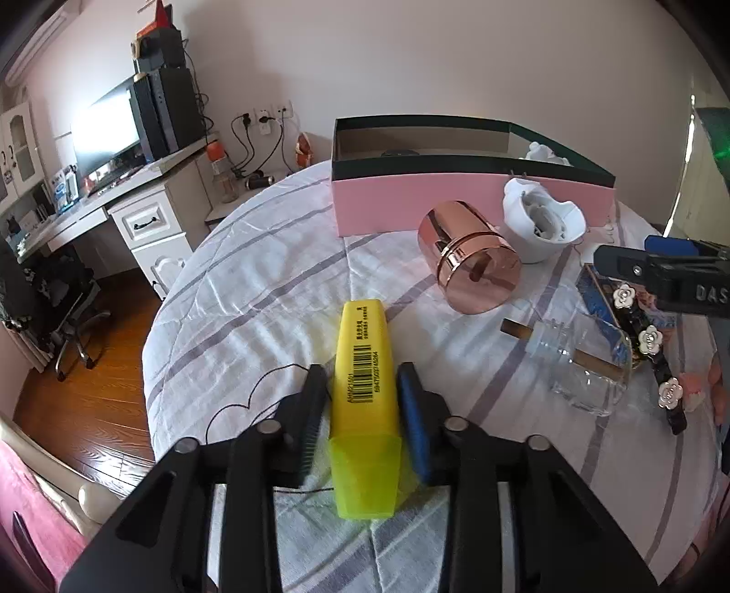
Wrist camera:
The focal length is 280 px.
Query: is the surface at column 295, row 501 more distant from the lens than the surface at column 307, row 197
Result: nope
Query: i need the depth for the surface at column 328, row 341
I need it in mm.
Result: 135 mm
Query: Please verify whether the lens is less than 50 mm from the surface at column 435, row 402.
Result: nope
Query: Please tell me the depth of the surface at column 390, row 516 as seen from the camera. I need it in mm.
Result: 75 mm
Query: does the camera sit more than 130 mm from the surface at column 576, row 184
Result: yep
